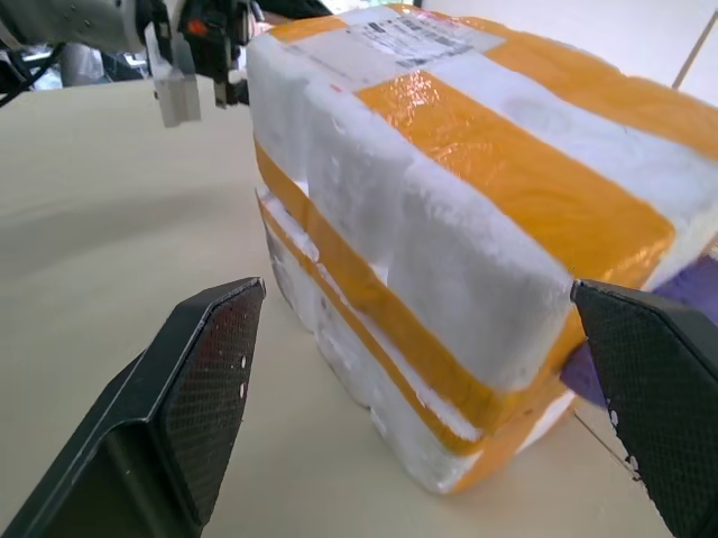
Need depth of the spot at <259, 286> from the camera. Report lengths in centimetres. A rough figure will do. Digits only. 10
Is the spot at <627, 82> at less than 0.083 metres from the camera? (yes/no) no
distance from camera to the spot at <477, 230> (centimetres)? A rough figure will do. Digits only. 13
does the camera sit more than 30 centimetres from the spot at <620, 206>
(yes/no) no
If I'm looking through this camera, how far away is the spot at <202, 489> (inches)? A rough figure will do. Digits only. 3
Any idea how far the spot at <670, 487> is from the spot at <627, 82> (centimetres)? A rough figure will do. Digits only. 19
